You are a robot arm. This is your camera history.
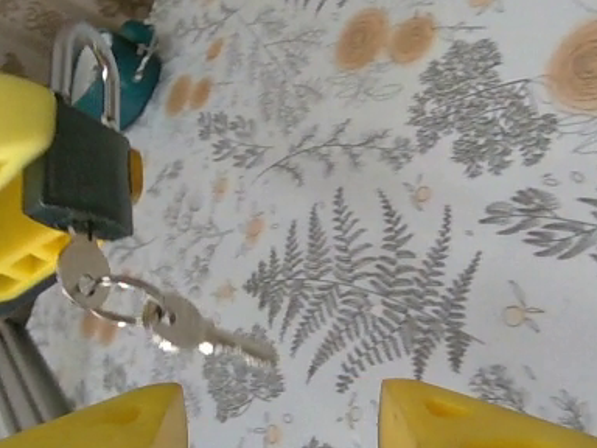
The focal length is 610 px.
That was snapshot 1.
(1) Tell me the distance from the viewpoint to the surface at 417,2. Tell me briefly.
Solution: Roughly 0.325 meters.
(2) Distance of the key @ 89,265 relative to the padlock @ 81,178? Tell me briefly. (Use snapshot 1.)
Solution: ~0.021 meters
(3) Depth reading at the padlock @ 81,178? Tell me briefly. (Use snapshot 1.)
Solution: Close to 0.144 meters.
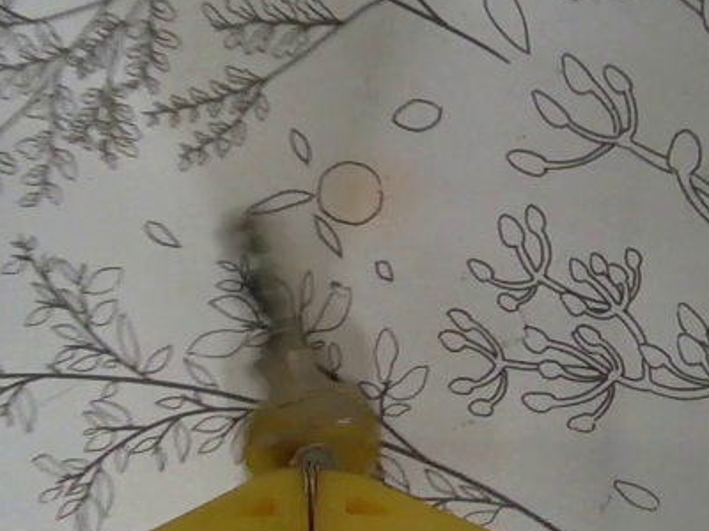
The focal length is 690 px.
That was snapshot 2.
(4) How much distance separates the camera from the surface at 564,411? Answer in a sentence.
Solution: That's 0.100 meters.
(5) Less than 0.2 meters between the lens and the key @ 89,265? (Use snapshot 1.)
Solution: yes
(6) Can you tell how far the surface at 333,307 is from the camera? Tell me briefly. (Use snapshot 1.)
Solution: Estimated at 0.310 meters.
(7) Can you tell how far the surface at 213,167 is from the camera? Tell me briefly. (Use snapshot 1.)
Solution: Somewhere near 0.437 meters.
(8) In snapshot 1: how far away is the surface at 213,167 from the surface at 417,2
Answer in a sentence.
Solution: They're about 0.186 meters apart.
